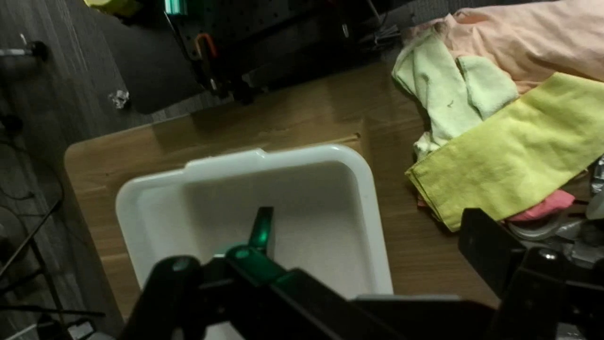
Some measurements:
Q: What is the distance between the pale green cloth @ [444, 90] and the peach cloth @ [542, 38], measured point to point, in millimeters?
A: Approx. 160 millimeters
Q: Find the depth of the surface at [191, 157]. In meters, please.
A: Approx. 0.73 meters
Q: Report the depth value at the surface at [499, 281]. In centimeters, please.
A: Approx. 13 centimeters
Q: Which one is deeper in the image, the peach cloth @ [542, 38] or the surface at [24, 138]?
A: The surface at [24, 138]
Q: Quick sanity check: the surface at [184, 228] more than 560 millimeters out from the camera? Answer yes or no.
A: No
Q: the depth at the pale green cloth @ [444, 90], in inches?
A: Approx. 22 inches
